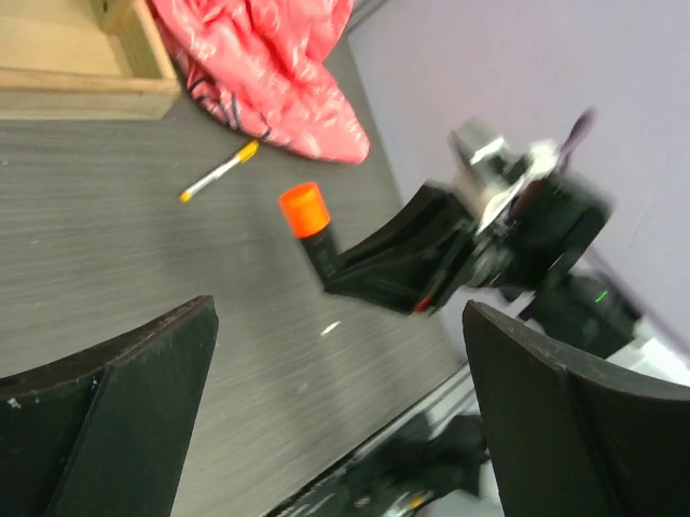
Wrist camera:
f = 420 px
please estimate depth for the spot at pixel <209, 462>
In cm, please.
About 39.5 centimeters
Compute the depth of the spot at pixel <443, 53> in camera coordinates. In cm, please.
About 75.2 centimeters
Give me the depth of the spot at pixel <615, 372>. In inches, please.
About 3.3 inches
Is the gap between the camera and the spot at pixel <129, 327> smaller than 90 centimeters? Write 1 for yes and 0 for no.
1
